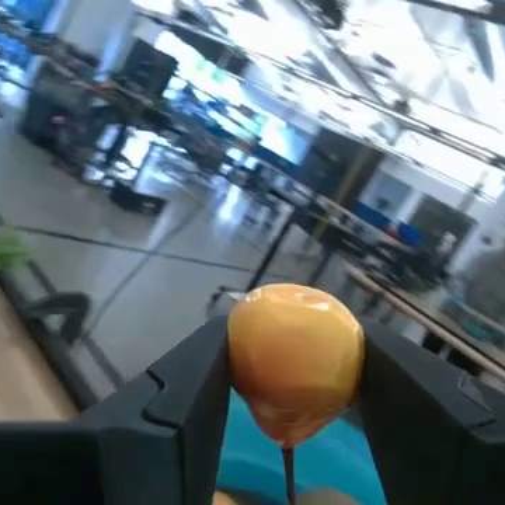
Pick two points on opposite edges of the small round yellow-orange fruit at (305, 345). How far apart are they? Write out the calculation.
True size ≈ 2.8 cm
Edges: (240, 392), (351, 313)
Size in pixels = sqrt((351 - 240)^2 + (392 - 313)^2) = 136 px
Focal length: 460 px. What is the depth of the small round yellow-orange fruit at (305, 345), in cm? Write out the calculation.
Distance from the camera = focal length * true size / size in pixels = 460 * 2.8 / 136 = 9.5 cm
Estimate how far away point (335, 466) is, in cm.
25.7
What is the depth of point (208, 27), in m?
4.201
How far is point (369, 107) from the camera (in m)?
3.967
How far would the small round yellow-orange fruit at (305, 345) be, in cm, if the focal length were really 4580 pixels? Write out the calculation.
Distance from the camera = focal length * true size / size in pixels = 4580 * 2.8 / 136 = 94.3 cm
